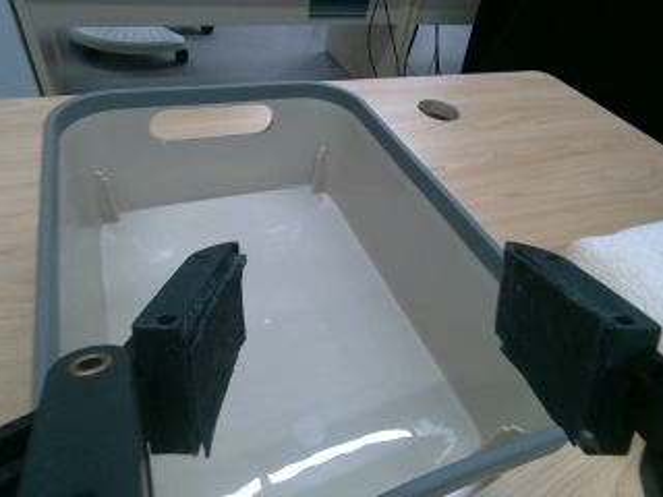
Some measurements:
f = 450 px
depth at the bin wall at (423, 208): 10.2 inches.
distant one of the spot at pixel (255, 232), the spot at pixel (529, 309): The spot at pixel (255, 232).
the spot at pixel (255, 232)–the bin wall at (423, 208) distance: 5.1 inches.
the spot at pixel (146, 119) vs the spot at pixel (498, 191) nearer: The spot at pixel (146, 119).
